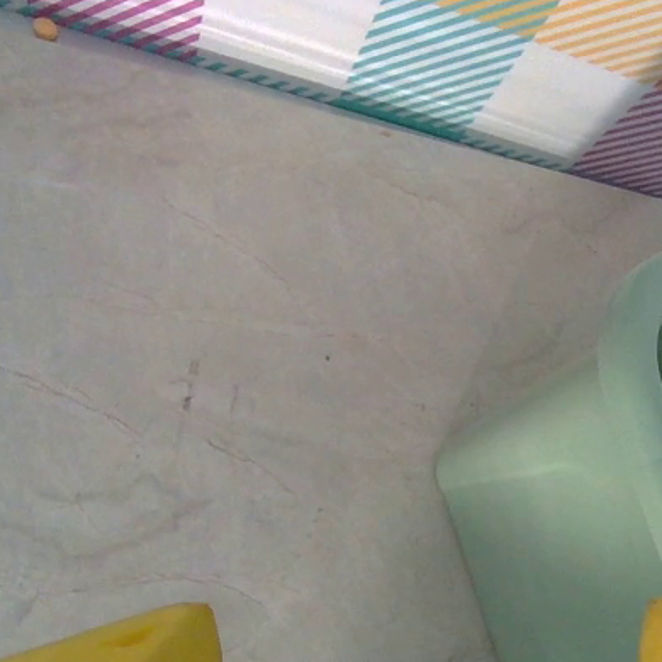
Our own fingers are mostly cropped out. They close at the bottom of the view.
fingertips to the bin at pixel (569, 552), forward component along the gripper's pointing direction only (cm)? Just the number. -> 12.3
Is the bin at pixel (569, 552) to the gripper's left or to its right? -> right
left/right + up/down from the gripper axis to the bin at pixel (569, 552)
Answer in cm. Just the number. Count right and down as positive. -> (5.3, 8.9)
